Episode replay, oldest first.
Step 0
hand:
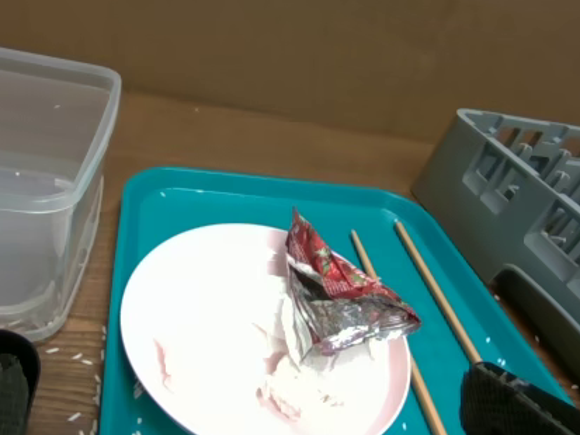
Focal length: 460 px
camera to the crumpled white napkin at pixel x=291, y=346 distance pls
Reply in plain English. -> Depth: 10.3 inches.
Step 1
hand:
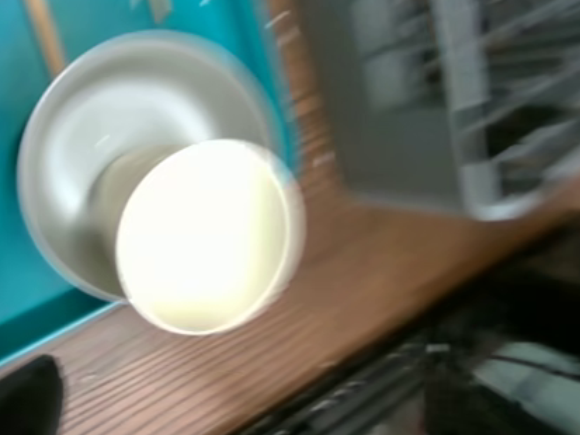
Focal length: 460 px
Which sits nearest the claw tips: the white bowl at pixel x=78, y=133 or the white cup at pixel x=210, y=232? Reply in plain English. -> The white cup — that one's closer.
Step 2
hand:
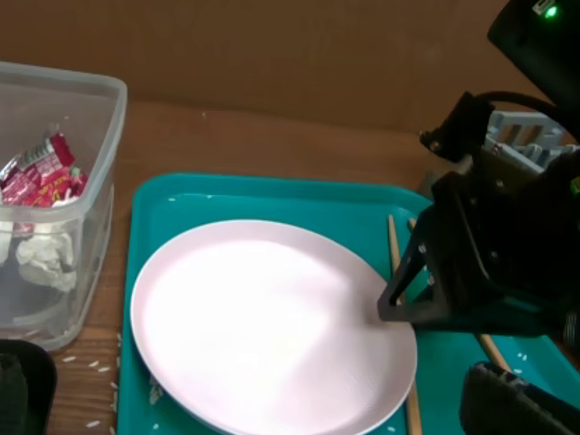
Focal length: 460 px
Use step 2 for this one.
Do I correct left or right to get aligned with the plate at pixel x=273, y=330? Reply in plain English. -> Easy: right.
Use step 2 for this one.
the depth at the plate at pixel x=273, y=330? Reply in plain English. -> 12.2 inches, roughly.
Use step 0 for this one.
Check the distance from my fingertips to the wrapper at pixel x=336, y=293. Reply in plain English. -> Distance is 6.9 inches.
